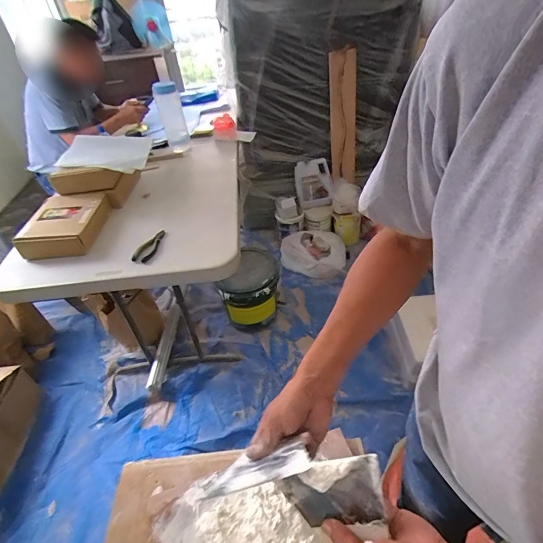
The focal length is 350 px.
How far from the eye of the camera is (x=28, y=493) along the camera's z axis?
4.196 feet

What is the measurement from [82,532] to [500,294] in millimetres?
1476

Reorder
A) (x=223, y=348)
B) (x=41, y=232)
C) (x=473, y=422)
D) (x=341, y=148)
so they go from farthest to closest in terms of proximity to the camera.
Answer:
(x=341, y=148) > (x=223, y=348) > (x=41, y=232) > (x=473, y=422)

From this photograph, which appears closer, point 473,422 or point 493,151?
point 493,151

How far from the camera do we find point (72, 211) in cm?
117.8

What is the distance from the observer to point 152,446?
134.4 centimetres

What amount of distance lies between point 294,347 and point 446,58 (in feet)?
4.92

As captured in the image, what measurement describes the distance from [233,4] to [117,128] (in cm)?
80.1

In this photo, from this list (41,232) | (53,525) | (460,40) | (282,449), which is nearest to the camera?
(460,40)

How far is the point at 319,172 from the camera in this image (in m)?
1.98

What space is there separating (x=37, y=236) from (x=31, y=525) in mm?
996

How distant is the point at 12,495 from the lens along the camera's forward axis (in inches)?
50.08

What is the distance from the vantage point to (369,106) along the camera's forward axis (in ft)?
6.35

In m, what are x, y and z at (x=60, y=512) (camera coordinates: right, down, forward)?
(-0.745, 0.849, 1.223)

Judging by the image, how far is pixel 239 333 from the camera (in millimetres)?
1737

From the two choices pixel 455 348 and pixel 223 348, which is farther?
pixel 223 348

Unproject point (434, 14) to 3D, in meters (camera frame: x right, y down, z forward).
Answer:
(0.893, -1.405, 1.898)

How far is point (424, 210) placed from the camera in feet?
1.19

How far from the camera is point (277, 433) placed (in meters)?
0.44

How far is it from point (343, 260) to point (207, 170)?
90.9 cm

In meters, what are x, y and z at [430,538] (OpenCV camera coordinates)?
(0.151, 0.254, 0.330)

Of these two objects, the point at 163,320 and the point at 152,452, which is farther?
the point at 163,320

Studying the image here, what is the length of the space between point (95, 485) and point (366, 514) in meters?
1.29
